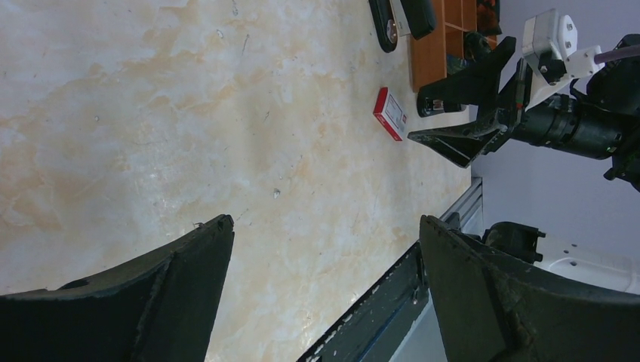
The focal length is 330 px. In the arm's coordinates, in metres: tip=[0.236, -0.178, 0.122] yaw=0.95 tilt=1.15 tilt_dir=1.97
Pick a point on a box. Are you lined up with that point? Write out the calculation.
Box: at (389, 115)
Going straight down, the gripper lands at: (200, 211)
Offset right in the image ≈ 0.244 m
Offset up in the image ≈ 0.107 m
Image right, in the arm's axes = (cos(yaw), sin(yaw)) = (cos(0.95), sin(0.95)) = (0.582, 0.813)
Image up, in the arm's axes = (-sin(yaw), cos(yaw)) = (-0.813, 0.582)
Move = offset right * image right + offset up * image up = 0.244 * (0.582, 0.813) + 0.107 * (-0.813, 0.582) = (0.055, 0.261) m
Target = tip + move = (0.236, -0.178) + (0.055, 0.261) = (0.291, 0.083) m
Length of the move = sqrt(0.055^2 + 0.261^2) = 0.267 m
Lined up (within 0.02 m)? 0.267 >= 0.02, so no
